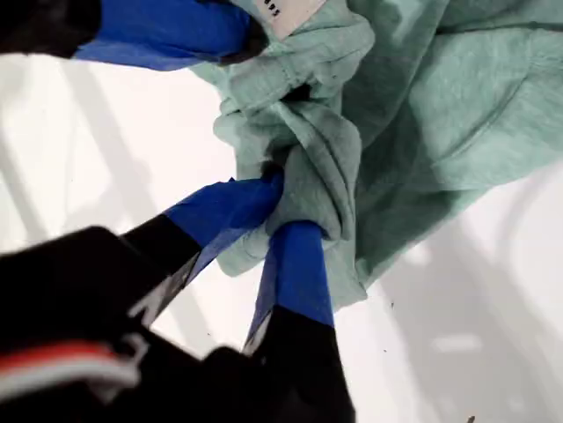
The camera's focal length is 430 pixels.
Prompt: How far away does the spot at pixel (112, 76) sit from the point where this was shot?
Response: Looks like 322 millimetres.

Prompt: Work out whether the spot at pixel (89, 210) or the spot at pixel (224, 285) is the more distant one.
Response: The spot at pixel (89, 210), by depth.

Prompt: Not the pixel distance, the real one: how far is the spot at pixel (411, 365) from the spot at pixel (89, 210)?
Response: My estimate is 287 millimetres.

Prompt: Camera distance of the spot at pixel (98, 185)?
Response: Approximately 362 millimetres.

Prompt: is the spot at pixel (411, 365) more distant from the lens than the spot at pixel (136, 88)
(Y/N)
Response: N

